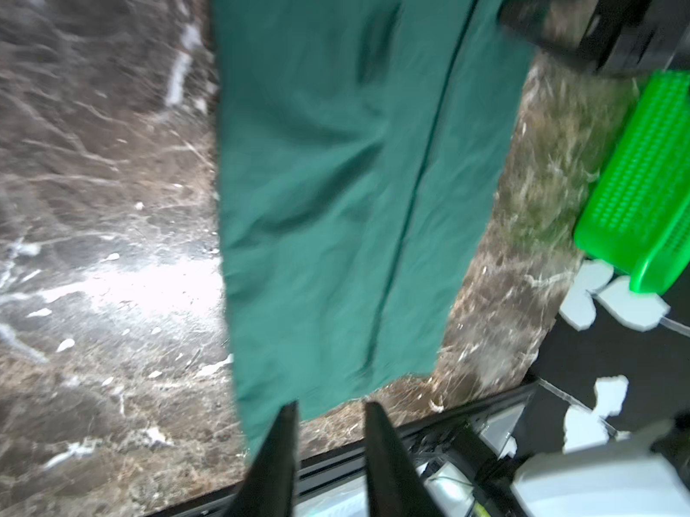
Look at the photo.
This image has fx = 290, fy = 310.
Question: Is there a bright green perforated basket in view? Yes or no?
Answer: Yes.

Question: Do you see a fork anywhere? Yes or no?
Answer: No.

